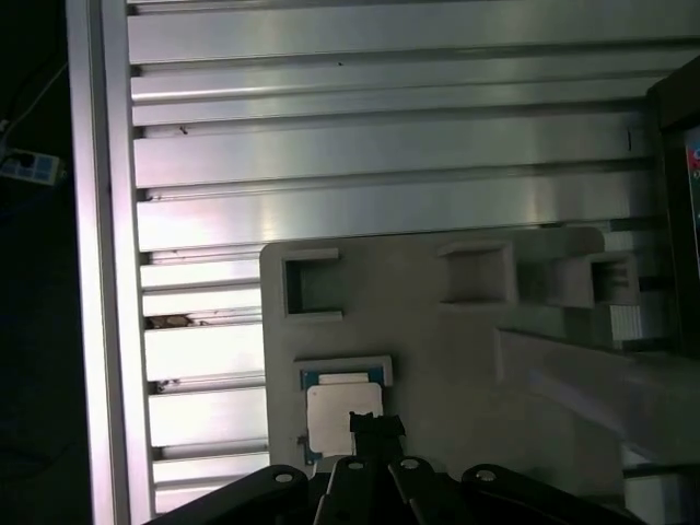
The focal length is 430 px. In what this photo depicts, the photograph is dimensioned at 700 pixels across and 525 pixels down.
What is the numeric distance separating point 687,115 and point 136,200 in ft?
1.089

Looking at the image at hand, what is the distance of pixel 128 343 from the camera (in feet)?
0.863

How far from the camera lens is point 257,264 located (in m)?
0.268

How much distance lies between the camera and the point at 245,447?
0.868 feet

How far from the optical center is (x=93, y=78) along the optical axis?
26.8 centimetres

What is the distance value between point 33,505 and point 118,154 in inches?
46.18

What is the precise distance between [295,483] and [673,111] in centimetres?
29.5

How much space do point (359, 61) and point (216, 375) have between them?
21.8cm

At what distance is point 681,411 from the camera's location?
0.128m

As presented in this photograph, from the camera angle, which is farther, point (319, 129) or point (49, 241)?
point (49, 241)

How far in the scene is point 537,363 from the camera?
0.714 feet

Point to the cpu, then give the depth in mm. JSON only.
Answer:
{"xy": [334, 419], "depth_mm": 246}

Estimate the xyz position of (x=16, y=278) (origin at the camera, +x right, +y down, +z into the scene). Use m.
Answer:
(-0.804, 0.026, 1.033)

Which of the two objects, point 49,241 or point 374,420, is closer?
point 374,420

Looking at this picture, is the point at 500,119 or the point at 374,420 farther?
the point at 500,119

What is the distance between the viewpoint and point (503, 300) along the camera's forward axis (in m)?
0.234

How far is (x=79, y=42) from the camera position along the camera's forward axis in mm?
267

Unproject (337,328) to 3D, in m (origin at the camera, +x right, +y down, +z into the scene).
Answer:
(-0.008, 0.037, 0.263)
